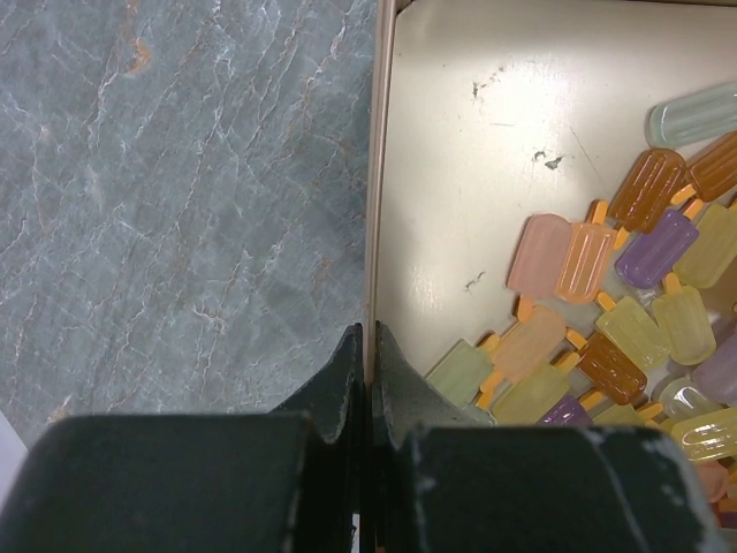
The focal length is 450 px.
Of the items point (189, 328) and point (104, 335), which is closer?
point (189, 328)

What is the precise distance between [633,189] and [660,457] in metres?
0.16

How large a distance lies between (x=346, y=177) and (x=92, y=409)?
23.2 cm

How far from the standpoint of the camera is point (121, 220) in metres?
0.26

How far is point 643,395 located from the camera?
0.17m

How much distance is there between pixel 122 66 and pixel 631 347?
0.28m

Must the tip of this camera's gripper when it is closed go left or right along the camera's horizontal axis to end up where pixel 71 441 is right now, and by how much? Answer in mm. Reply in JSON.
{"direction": "left", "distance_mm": 21}

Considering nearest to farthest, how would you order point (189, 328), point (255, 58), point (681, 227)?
1. point (681, 227)
2. point (255, 58)
3. point (189, 328)

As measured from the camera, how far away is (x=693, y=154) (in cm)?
15.8

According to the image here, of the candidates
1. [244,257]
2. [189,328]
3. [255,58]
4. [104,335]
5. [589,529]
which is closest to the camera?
[589,529]

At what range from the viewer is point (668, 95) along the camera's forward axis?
15.6cm

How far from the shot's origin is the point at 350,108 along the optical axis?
204mm

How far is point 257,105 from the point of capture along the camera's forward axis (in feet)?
0.71

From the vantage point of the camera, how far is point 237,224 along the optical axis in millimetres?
233

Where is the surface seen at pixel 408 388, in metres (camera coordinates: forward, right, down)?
(0.093, 0.007, 0.023)

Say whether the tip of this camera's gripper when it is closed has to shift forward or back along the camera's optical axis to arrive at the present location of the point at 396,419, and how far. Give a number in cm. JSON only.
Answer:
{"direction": "back", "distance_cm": 7.3}

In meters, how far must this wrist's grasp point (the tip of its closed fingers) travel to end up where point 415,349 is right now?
0.04

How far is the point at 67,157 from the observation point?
259 millimetres

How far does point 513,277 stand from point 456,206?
0.114ft

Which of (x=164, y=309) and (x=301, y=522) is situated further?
(x=164, y=309)

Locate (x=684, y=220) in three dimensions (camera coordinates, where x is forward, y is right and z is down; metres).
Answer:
(0.162, 0.112, -0.021)

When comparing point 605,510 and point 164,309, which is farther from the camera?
point 164,309

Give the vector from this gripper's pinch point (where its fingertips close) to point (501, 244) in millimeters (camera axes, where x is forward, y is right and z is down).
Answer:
(22, 49, -31)

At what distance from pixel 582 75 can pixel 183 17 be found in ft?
0.61

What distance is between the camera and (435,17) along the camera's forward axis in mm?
154

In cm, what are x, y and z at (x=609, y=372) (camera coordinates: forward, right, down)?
(17.5, 9.2, 3.7)

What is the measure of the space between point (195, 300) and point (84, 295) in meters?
0.08
